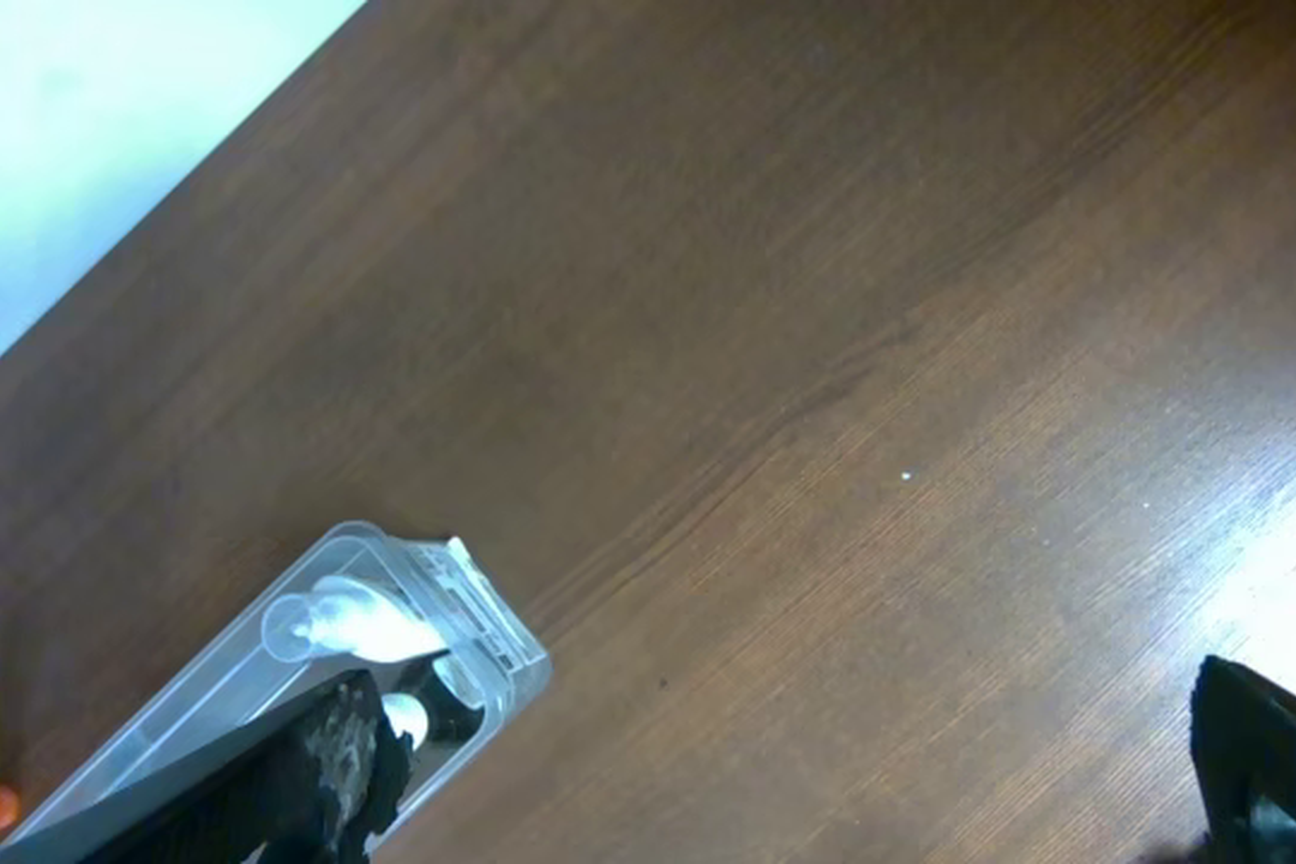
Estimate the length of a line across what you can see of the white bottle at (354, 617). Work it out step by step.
Physical size ≈ 3.6 cm
Edges: (354, 577), (354, 654)
Apparent size = 654 − 577 = 77 px
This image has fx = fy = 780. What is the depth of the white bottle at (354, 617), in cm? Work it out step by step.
Distance = focal length × physical size / apparent size = 780 × 3.6 / 77 = 36.5 cm
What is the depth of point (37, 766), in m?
0.509
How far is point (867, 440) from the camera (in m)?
0.459
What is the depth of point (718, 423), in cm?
47.1
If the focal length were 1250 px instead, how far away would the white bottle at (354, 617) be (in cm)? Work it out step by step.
Distance = focal length × physical size / apparent size = 1250 × 3.6 / 77 = 58.4 cm
